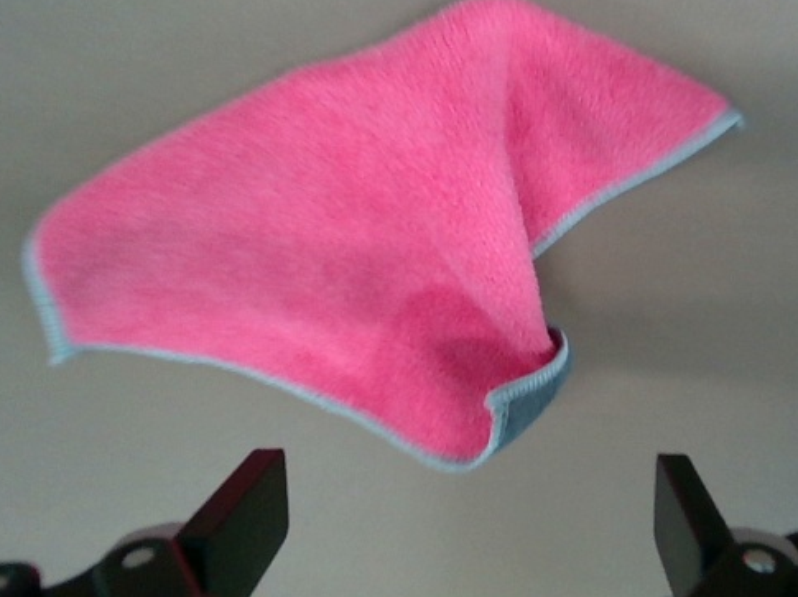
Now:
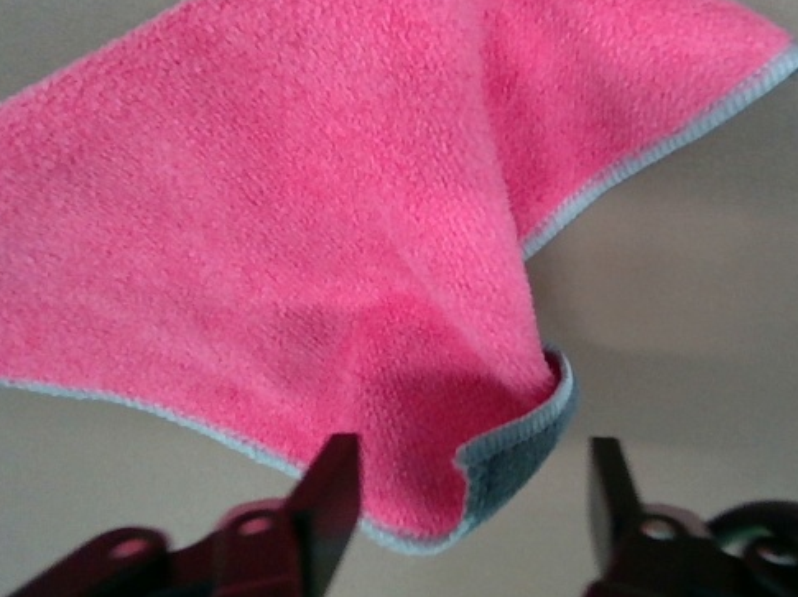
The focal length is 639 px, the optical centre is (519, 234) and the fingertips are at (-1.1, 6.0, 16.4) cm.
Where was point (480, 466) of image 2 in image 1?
[502, 406]
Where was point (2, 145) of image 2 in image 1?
[153, 175]
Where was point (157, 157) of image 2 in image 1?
[263, 183]
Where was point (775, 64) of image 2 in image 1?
[716, 123]
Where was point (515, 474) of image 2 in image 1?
[527, 413]
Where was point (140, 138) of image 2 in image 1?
[253, 170]
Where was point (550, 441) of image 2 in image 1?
[551, 392]
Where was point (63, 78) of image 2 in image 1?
[199, 127]
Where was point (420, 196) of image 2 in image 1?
[459, 216]
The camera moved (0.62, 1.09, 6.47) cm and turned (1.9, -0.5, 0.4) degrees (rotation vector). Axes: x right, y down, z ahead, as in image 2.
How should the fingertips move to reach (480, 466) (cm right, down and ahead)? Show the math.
Same point in image 1: (502, 406)
Lens distortion: small
Corrected for the turn = (502, 406) rotated by (-1.9, 0.5, -0.4) degrees = (509, 429)
Shift in y = 429 - 466 = -37 px
Pixels from centre = 429 - 234 = 195 px
Depth = (focal length × move down - pixels from centre × move ahead) / shift = (639 × 1.09 - 195 × 6.47) / (-37) = (696.51 - 1261.65) / (-37) = -565.14 / (-37) = 15.3 cm
Right of the camera = (x - centre x) × depth / focal length = (480 - 519) × 15.3 / 639 = -0.9 cm
Down from the camera = (y - centre y) × depth / focal length = (466 - 234) × 15.3 / 639 = 5.6 cm
From the fingertips = (right, down, depth) - fingertips = (-0.9, 5.6, 15.3) - (-1.1, 6.0, 16.4) = (0.2, -0.4, -1.1) cm
Would closing now pinch that exact spot? yes
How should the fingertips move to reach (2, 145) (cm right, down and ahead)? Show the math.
Same point in image 1: (153, 175)
Lens distortion: small
Corrected for the turn = (153, 175) rotated by (-1.9, 0.5, -0.4) degrees = (161, 199)
Shift in x = 161 - 2 = 159 px
Pixels from centre = 161 - 519 = -358 px
Depth = (focal length × move right - pixels from centre × move ahead) / shift = (639 × 0.62 - (-358) × 6.47) / 159 = (396.18 - (-2316.26)) / 159 = 2712.44 / 159 = 17.1 cm
Right of the camera ≈ -14.0 cm
Down from the camera ≈ -2.4 cm
From the fingertips = (right, down, depth) - fingertips = (-14.0, -2.4, 17.1) - (-1.1, 6.0, 16.4) = (-12.9, -8.4, 0.7) cm
Would closing now pinch that exact spot? no
